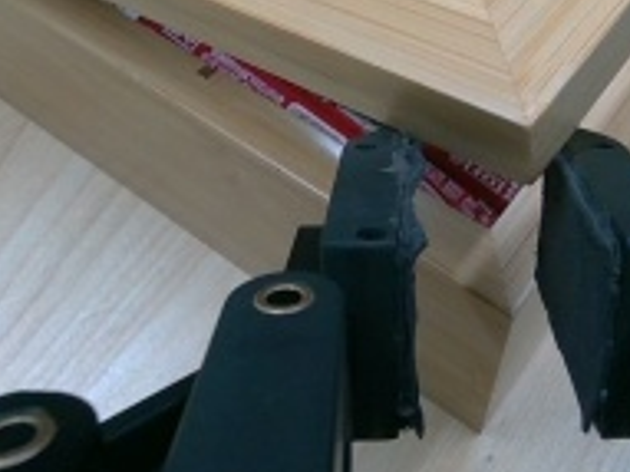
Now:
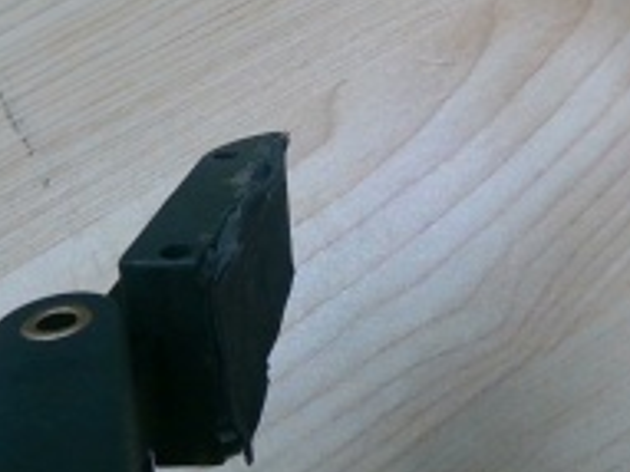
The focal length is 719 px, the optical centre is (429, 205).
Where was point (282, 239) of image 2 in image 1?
on the gripper
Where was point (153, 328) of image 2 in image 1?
on the gripper
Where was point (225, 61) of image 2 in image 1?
out of view
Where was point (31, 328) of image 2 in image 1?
on the gripper
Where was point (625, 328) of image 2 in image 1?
out of view
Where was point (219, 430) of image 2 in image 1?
on the gripper
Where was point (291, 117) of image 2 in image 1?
out of view
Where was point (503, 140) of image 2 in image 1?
out of view
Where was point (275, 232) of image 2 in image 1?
on the gripper
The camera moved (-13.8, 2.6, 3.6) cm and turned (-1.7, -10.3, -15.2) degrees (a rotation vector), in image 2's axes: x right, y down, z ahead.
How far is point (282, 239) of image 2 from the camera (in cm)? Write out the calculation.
Match in image 1: it moves with the camera, so can't triangulate
Depth by eye ≈ 10.4 cm
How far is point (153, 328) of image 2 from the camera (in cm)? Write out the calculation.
Match in image 1: it moves with the camera, so can't triangulate
Depth by eye ≈ 7.6 cm
